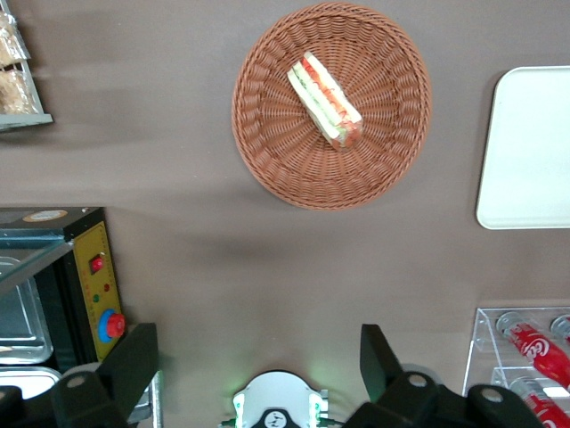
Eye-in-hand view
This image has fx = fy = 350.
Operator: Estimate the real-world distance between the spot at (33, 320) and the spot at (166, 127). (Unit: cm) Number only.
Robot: 36.9
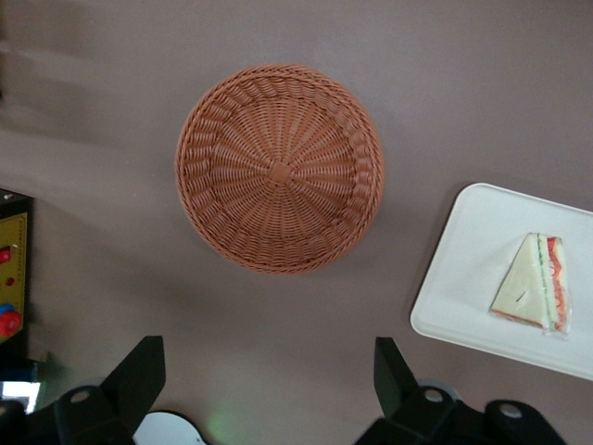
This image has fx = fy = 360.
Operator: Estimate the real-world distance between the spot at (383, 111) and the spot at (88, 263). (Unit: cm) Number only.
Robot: 55.3
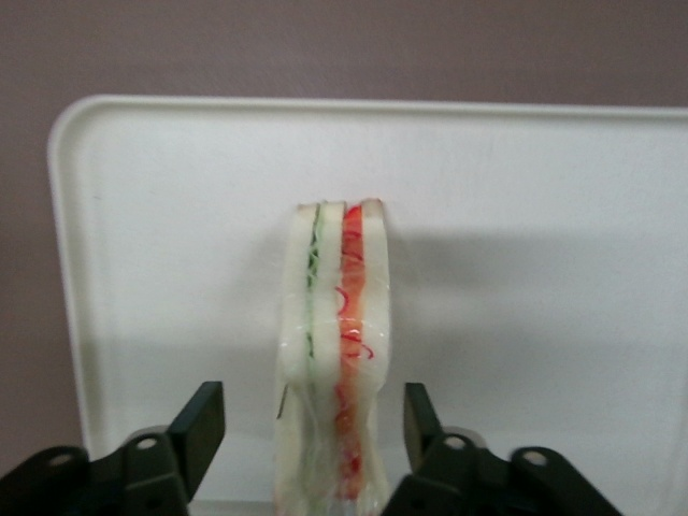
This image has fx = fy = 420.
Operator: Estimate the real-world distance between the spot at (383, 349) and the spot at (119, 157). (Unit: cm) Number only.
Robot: 17.7
